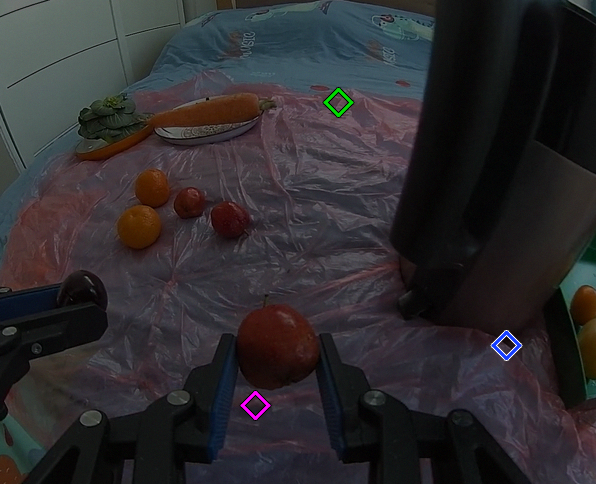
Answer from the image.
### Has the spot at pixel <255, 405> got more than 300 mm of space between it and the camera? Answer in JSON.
{"estimate": false}

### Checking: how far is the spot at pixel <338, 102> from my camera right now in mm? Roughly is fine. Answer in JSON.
{"estimate_mm": 491}

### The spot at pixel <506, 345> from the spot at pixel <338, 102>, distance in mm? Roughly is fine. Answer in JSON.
{"estimate_mm": 464}

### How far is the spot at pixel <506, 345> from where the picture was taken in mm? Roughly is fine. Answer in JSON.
{"estimate_mm": 167}

